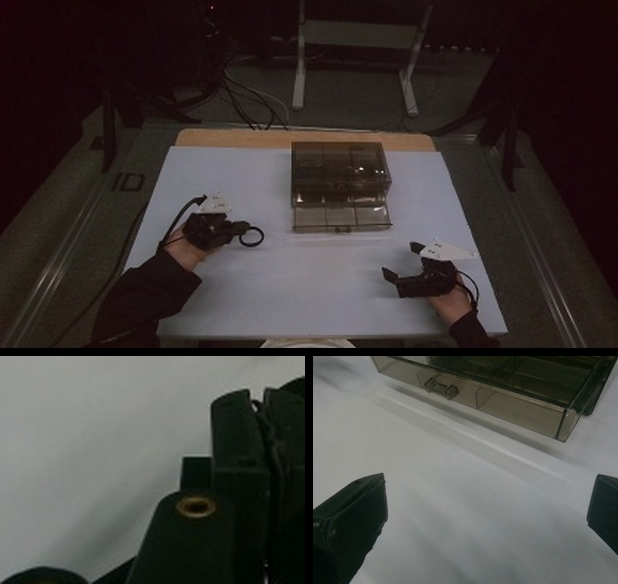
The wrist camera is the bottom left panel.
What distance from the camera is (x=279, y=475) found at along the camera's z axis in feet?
0.265

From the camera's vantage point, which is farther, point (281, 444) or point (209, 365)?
point (209, 365)

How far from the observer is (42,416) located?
0.664ft

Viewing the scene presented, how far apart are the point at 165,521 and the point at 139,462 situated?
122 mm

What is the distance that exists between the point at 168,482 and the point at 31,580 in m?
0.126

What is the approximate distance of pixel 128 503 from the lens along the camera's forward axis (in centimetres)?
18.7

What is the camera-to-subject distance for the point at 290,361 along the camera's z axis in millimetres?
208

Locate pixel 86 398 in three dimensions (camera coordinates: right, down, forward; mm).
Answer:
(-27, -31, 205)

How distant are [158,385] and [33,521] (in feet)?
0.246

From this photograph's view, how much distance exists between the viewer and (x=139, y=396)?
20.4cm

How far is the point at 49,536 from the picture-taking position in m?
0.184

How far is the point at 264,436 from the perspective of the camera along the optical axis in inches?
3.69

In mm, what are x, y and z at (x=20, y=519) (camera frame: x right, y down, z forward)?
(-48, 18, 187)

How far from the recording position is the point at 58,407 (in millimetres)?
204

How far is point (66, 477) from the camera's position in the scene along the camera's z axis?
7.56 inches

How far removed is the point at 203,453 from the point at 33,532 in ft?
0.231

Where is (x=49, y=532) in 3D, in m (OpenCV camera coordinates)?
(-0.037, 0.022, 0.184)

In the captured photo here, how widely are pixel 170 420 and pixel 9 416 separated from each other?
0.217 feet

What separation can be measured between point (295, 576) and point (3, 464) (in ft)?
0.465
